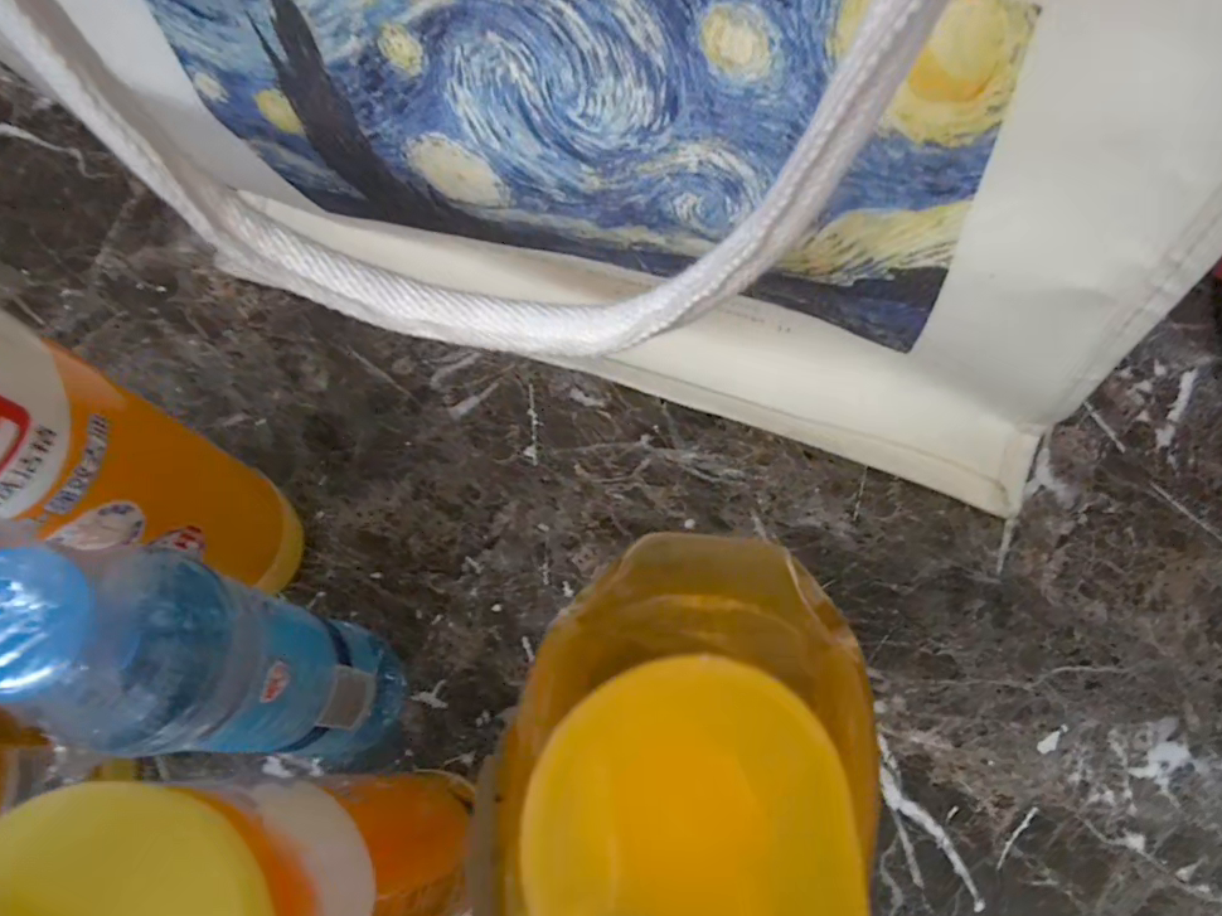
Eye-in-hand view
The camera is 34.6cm above the countertop.
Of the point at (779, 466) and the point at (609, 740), the point at (609, 740) is higher.
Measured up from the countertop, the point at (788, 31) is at 18.2cm.
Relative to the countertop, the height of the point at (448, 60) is 15.1cm.
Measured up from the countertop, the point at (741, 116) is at 15.7cm.
